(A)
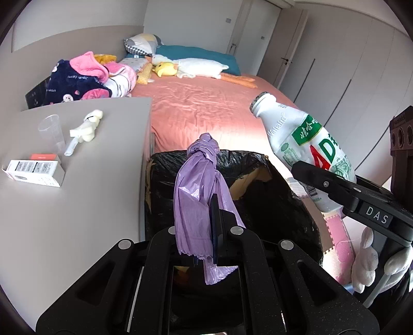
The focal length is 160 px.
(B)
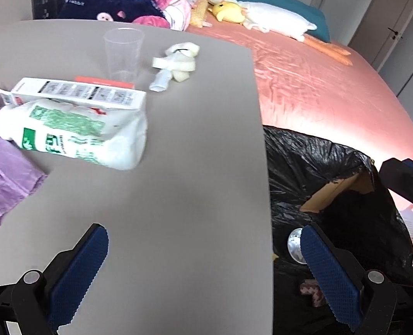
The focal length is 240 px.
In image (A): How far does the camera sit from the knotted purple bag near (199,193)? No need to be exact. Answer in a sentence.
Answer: The depth of the knotted purple bag near (199,193) is 102 millimeters.
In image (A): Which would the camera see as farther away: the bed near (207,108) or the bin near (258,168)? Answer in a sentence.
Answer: Depth comparison of the bed near (207,108) and the bin near (258,168): the farther is the bed.
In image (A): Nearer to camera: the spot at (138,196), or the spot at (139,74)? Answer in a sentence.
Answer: Of the spot at (138,196) and the spot at (139,74), nearest the camera position is the spot at (138,196).
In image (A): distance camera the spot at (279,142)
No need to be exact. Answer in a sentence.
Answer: The spot at (279,142) has a depth from the camera of 158 millimeters.
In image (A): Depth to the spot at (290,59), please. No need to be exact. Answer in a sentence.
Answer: Relative to the camera, the spot at (290,59) sits at a depth of 1918 millimeters.
